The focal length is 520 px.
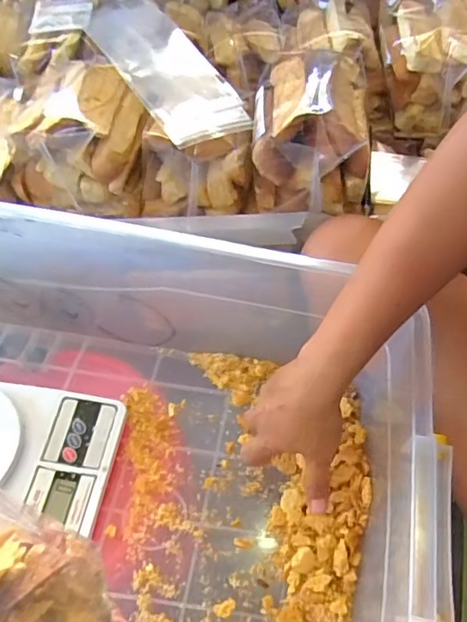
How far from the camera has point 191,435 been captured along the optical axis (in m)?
0.548

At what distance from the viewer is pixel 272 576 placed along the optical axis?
469 mm

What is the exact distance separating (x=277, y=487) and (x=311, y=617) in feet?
0.396

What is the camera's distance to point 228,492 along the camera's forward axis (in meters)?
0.512

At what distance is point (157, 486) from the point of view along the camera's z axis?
0.515 meters

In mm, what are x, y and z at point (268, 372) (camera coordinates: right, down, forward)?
(42, 71, 580)

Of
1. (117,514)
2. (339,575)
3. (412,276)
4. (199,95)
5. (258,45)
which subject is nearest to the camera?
(412,276)

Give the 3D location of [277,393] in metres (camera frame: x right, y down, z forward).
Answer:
(0.038, 0.068, 0.420)

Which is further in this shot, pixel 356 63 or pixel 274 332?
pixel 356 63

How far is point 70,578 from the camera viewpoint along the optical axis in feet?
0.804

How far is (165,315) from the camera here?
0.560 metres

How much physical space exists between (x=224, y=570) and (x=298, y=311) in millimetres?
250

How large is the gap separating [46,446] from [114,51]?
0.456 metres

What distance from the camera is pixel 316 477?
0.420 metres

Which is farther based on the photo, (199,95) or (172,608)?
(199,95)

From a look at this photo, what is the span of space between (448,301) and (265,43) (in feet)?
1.358

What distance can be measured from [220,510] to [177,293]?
0.708 ft

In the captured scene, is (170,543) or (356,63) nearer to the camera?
(170,543)

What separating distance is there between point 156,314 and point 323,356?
235 mm

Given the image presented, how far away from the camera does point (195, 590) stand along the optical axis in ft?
1.530

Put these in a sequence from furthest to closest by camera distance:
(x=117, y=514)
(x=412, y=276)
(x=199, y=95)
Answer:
(x=199, y=95)
(x=117, y=514)
(x=412, y=276)

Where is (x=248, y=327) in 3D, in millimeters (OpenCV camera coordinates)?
(19, 19, 539)

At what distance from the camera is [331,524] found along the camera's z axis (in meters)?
0.464
